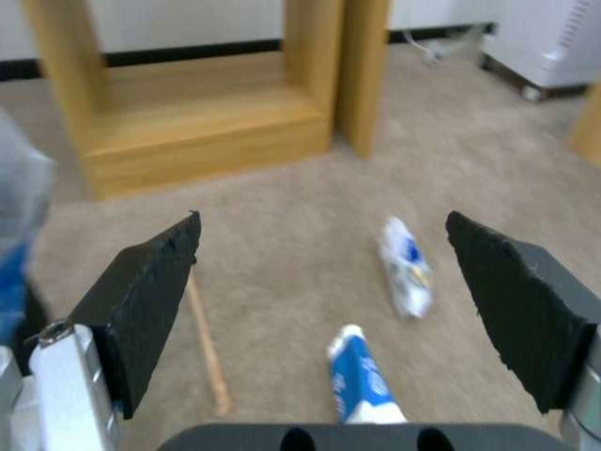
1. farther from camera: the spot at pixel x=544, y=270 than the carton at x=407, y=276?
No.
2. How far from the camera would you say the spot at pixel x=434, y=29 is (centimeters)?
The depth is 151.2 cm.
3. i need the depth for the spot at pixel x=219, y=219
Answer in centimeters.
69.3 cm, roughly.
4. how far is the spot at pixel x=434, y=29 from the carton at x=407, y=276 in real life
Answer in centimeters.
Best guess: 132.9 cm.
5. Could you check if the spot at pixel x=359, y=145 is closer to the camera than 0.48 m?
No.
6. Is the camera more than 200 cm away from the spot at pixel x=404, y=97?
No.
